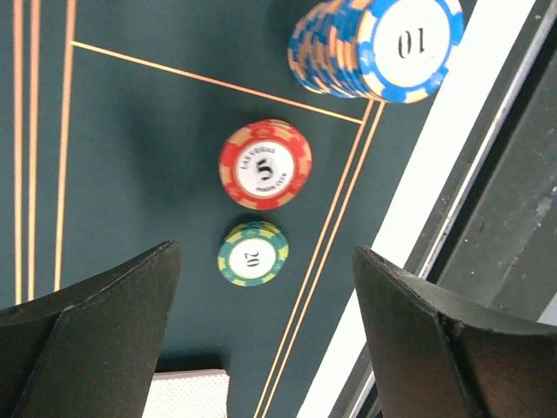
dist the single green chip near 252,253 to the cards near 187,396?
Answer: 11.5 cm
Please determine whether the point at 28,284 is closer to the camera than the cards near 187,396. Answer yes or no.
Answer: yes
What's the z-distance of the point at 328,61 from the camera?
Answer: 13.1 cm
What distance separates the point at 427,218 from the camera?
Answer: 24.1 cm
